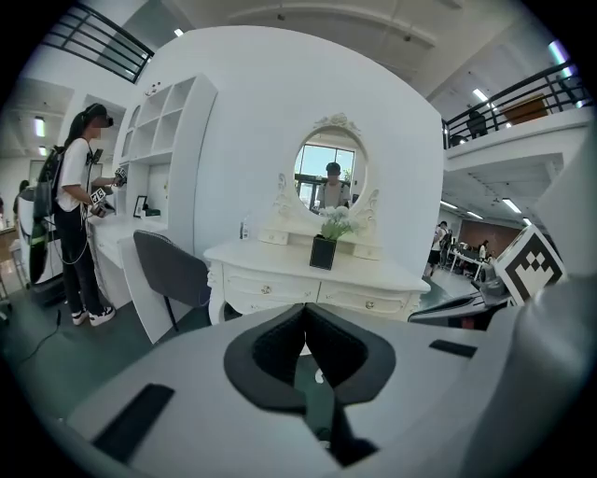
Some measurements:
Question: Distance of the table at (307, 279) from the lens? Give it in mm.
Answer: about 512 mm

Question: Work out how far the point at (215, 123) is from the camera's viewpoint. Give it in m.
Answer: about 0.80 m

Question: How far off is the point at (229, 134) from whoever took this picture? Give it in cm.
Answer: about 81 cm

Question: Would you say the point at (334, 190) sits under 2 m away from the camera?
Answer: yes

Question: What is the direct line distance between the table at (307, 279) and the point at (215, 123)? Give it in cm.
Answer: about 126 cm

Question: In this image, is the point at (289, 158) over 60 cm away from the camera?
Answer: yes

